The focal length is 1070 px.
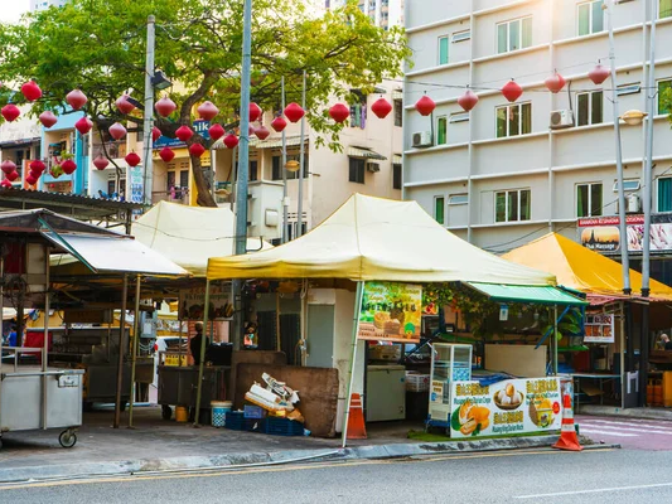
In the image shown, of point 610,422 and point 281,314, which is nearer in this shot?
point 281,314

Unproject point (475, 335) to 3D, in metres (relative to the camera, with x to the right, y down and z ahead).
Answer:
(2.34, 1.40, 17.86)

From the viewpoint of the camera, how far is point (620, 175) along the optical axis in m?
26.2

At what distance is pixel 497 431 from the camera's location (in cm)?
1558

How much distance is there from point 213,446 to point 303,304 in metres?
2.93

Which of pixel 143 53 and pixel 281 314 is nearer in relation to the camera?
pixel 281 314

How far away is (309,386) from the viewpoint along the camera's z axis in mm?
15188

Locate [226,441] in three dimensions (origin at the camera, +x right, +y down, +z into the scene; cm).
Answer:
(-146, 252, 1422)

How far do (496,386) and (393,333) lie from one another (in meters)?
2.09

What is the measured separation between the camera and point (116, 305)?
64.0 feet

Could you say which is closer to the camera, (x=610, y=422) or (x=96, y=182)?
(x=610, y=422)

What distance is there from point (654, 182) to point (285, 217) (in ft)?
39.3

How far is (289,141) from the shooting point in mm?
45470

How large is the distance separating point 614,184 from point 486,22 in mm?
7837

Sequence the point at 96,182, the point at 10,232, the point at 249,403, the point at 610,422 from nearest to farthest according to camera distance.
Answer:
1. the point at 10,232
2. the point at 249,403
3. the point at 610,422
4. the point at 96,182

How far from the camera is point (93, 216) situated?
60.1 ft

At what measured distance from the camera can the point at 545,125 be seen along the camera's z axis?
113 feet

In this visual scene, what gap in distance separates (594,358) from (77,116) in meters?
36.6

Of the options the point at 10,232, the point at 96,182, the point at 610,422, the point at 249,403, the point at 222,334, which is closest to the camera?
the point at 10,232

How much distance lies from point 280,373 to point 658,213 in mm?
18854

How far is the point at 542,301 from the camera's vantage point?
15608mm

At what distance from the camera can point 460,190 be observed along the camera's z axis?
121 feet

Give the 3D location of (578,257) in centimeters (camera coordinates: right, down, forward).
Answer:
(583, 14, 2573)
